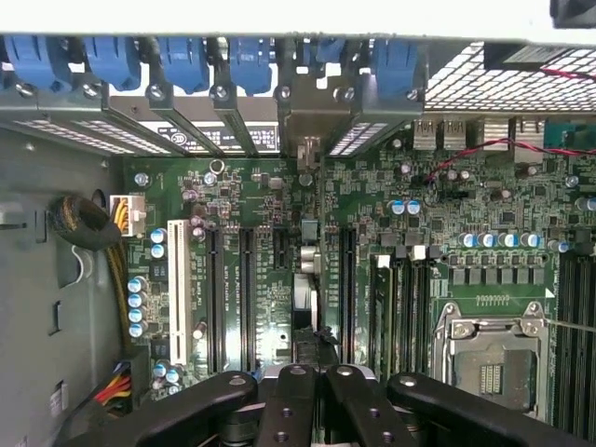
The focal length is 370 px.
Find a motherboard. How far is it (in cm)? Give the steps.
Position in the image: (433, 269)
Edge pixels: (129, 254), (574, 279)
Span in pixels = √((574 − 129)² + (279 − 254)²) = 446 px
Actual span ≈ 28.1 cm
Distance = focal length × actual span / span in pixels = 370 × 28.1 / 446 = 23.3 cm
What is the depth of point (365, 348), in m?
0.230
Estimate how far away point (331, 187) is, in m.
0.226
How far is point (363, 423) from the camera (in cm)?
7.9
